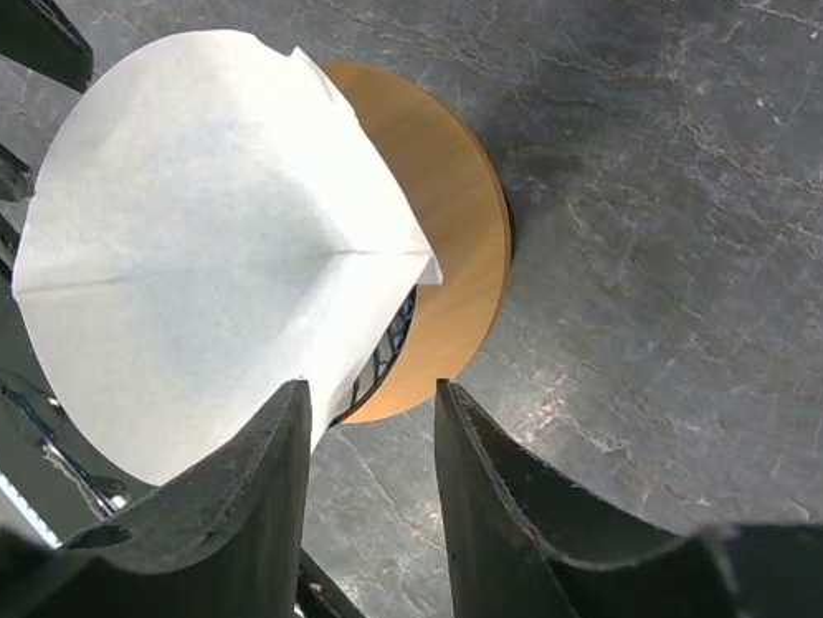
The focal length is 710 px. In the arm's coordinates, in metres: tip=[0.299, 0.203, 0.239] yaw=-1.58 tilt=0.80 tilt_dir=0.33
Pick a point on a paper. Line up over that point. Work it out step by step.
Paper: at (225, 253)
Spot straight below the gripper: (459, 332)
Gap right in the picture ≈ -0.046 m
Gap up in the picture ≈ 0.029 m
Picture right, in the arm's axes = (cos(yaw), sin(yaw)) = (cos(-1.58), sin(-1.58)) = (-0.009, -1.000)
Picture up, in the arm's axes = (-sin(yaw), cos(yaw)) = (1.000, -0.009)
Move = gap right × picture right + gap up × picture up = -0.046 × (-0.009, -1.000) + 0.029 × (1.000, -0.009) = (0.029, 0.046) m
Goal = tip + move = (0.299, 0.203) + (0.029, 0.046) = (0.328, 0.249) m
Distance to move = √(0.029² + 0.046²) = 0.054 m
Lined up already (within 0.02 m)? 0.054 ≥ 0.02, so no
